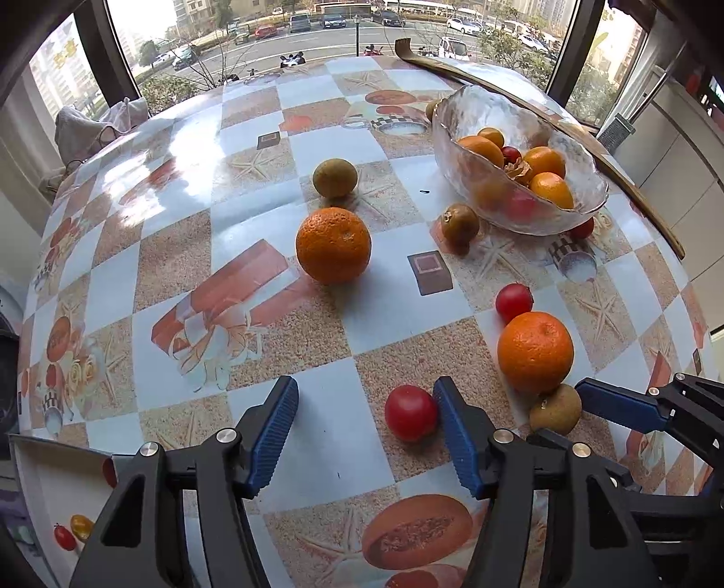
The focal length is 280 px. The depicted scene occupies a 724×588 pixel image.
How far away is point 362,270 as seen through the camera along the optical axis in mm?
134

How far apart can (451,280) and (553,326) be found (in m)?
0.061

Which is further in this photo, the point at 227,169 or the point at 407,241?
the point at 227,169

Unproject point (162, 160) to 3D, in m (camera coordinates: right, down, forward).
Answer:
(-0.203, -0.140, 0.207)

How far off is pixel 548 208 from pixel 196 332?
196 millimetres

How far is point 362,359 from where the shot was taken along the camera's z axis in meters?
0.128

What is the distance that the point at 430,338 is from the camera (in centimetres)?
13.2

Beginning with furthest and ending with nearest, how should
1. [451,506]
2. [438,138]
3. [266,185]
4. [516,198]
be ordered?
[266,185] → [438,138] → [516,198] → [451,506]

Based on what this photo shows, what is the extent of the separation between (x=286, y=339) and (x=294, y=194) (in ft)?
0.319

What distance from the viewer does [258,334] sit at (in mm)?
133

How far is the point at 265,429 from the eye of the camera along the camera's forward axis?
0.077m

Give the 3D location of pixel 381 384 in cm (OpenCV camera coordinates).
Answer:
(0.9, 4.2, 12.3)

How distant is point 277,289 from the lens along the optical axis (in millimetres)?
144

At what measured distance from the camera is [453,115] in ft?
0.546

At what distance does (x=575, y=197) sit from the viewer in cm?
15.2

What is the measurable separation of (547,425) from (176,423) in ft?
0.601

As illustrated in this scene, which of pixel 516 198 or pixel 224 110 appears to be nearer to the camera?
pixel 516 198

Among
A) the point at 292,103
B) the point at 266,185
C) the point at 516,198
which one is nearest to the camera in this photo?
the point at 516,198

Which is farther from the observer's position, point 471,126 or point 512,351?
point 471,126

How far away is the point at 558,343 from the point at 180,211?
0.815 feet

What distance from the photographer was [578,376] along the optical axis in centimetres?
12.0

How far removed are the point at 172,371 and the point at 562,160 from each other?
0.954 ft

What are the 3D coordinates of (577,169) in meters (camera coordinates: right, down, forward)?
(0.164, -0.099, 0.151)
